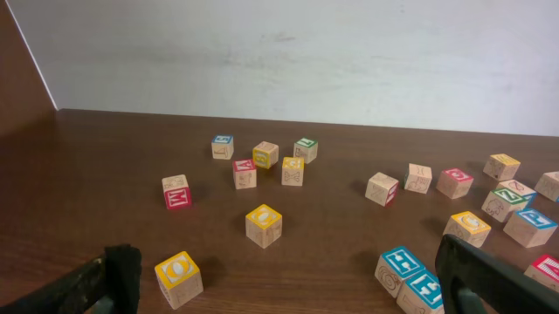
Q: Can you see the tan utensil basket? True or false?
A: False
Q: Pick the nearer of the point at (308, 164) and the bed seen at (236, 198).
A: Can't see any bed
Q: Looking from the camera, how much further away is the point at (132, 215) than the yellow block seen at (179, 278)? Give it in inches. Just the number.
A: 4.8
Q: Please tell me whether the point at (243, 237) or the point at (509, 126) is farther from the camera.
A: point at (509, 126)
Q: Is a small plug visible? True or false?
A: False
